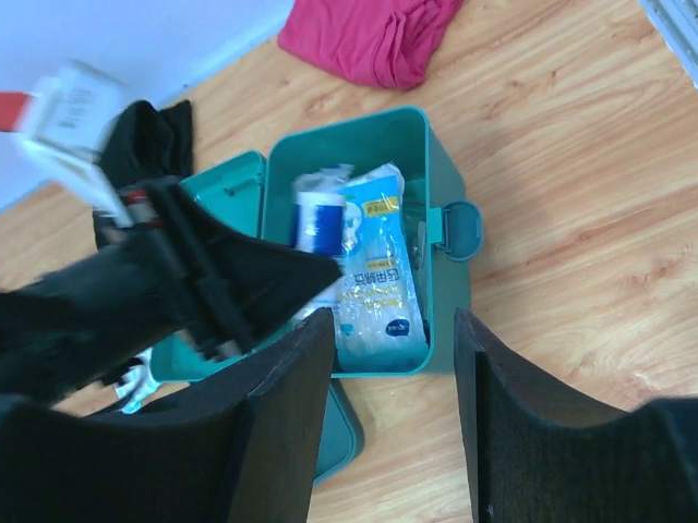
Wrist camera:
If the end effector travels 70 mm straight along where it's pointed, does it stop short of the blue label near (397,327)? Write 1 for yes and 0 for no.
1
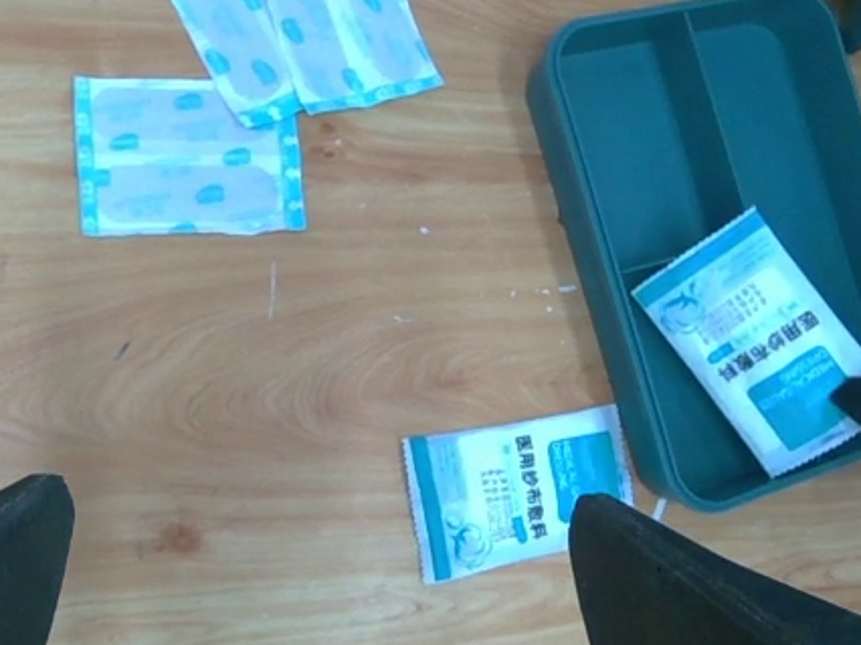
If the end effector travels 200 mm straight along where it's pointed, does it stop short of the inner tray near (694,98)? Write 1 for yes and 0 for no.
1
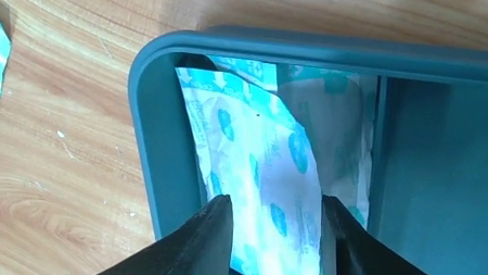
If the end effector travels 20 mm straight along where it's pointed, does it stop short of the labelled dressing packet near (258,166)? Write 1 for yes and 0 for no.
0
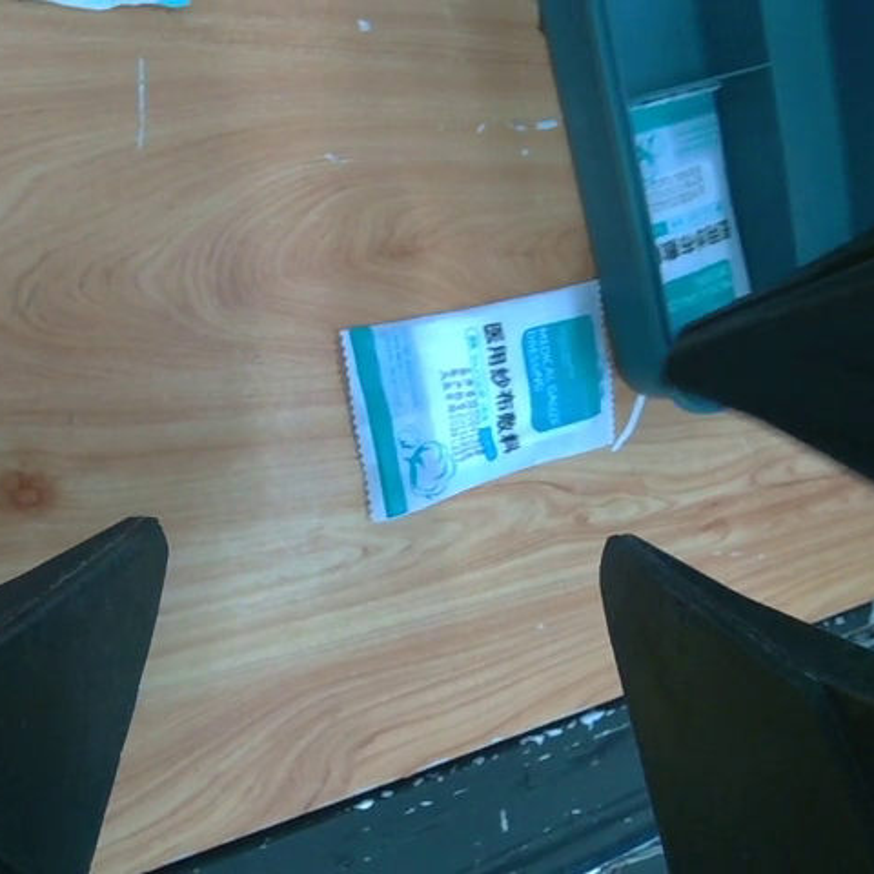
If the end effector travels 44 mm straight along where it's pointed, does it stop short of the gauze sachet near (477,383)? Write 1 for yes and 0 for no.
1
